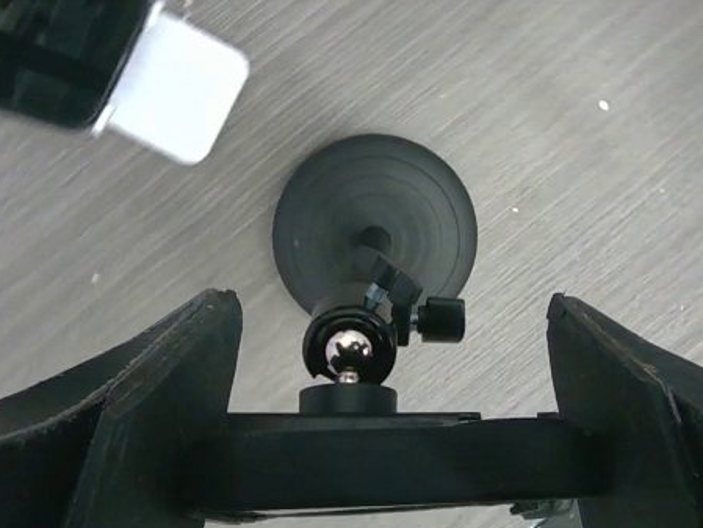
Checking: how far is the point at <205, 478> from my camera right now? 109 millimeters.
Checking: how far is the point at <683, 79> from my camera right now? 341 millimeters.
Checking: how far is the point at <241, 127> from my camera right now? 340 millimeters.
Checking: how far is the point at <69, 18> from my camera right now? 250 millimeters.
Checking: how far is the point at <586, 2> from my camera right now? 332 millimeters.
